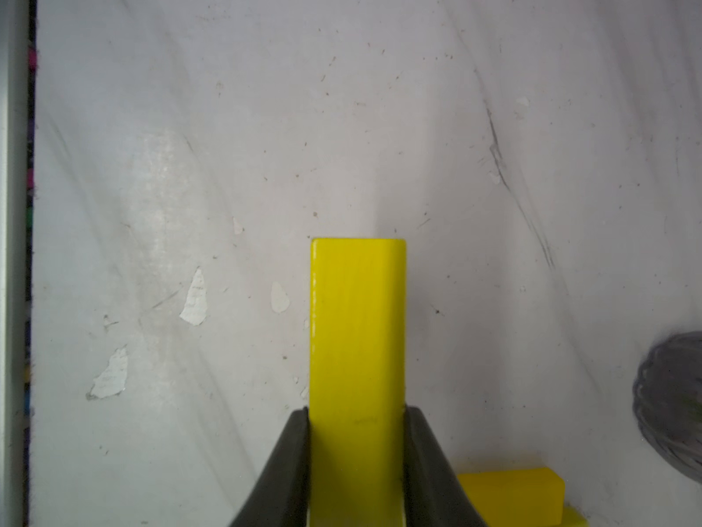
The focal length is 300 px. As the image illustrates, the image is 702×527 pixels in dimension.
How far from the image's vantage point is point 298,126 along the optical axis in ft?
0.588

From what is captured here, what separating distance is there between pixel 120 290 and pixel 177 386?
0.193ft

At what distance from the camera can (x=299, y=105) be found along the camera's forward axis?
0.179 m

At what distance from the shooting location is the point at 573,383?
0.227m

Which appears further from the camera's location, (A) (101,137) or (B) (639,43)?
(B) (639,43)

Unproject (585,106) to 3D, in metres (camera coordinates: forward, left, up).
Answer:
(0.221, -0.179, 0.112)

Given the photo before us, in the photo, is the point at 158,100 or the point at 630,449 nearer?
the point at 158,100

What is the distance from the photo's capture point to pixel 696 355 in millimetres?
216

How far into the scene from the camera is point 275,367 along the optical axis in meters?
0.181

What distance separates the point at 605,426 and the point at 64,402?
1.211 ft

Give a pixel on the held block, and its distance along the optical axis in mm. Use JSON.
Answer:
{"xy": [357, 319], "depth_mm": 79}

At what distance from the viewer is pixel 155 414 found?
16.9 centimetres

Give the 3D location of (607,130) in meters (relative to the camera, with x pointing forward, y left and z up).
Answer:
(0.226, -0.200, 0.097)

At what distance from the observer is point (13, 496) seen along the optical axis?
15.8 centimetres

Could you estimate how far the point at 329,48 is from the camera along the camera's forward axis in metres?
0.182

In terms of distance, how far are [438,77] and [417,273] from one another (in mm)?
124

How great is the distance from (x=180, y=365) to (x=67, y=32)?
0.177 meters

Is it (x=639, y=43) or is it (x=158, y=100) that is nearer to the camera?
(x=158, y=100)
